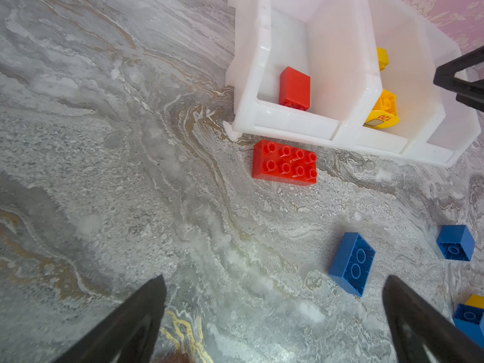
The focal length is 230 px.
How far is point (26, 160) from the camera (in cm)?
14.1
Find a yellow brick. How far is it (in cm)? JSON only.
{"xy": [481, 302], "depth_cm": 34.2}
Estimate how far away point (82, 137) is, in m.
0.158
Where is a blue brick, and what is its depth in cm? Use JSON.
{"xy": [355, 253], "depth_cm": 23.2}
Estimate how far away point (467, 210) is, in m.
0.423
